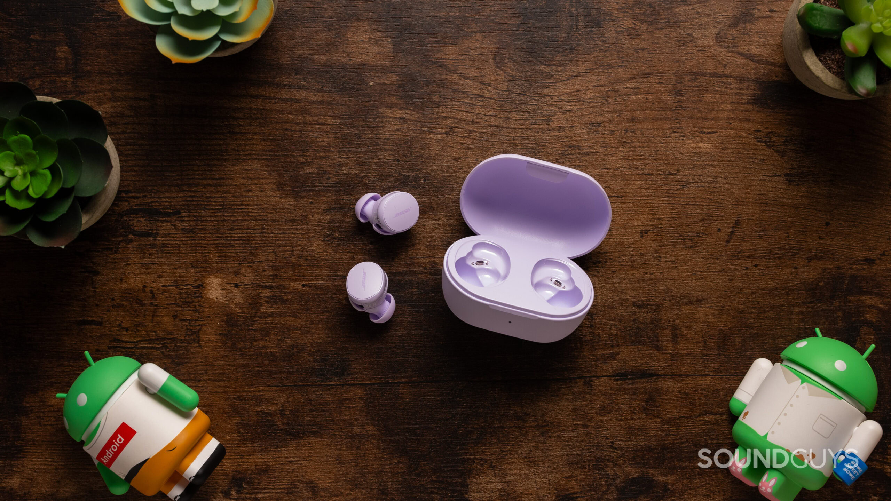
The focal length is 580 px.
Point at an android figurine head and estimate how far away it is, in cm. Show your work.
Position in the image: (837, 368)
Edge pixels: (792, 343), (877, 394)
Size in pixels = √((877 - 792)² + (394 - 343)²) = 99 px
Actual size ≈ 4.1 cm
Distance = focal length × actual size / size in pixels = 580 × 4.1 / 99 = 24.0 cm
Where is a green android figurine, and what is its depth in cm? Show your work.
Position in the image: (140, 428)
Edge pixels: (78, 376), (206, 478)
Size in pixels = √((206 - 78)² + (478 - 376)²) = 164 px
Actual size ≈ 6.7 cm
Distance = focal length × actual size / size in pixels = 580 × 6.7 / 164 = 23.7 cm
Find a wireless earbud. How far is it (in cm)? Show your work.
Position in the image: (387, 211)
Edge pixels: (355, 209), (417, 213)
Size in pixels = √((417 - 355)² + (213 - 209)²) = 62 px
Actual size ≈ 2.7 cm
Distance = focal length × actual size / size in pixels = 580 × 2.7 / 62 = 25.3 cm
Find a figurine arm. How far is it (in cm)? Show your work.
Position in the image: (167, 387)
Edge pixels: (139, 367), (196, 406)
Size in pixels = √((196 - 139)² + (406 - 367)²) = 69 px
Actual size ≈ 2.8 cm
Distance = focal length × actual size / size in pixels = 580 × 2.8 / 69 = 23.5 cm
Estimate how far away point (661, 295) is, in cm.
27.7
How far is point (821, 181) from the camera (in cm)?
27.7
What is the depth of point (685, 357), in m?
0.276
